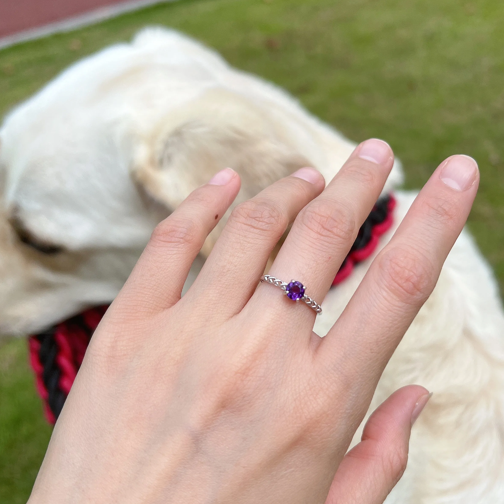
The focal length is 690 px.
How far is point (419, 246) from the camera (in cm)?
20.4
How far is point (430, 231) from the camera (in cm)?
20.6
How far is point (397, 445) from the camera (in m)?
0.204
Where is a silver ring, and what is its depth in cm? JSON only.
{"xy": [293, 291], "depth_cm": 19.6}
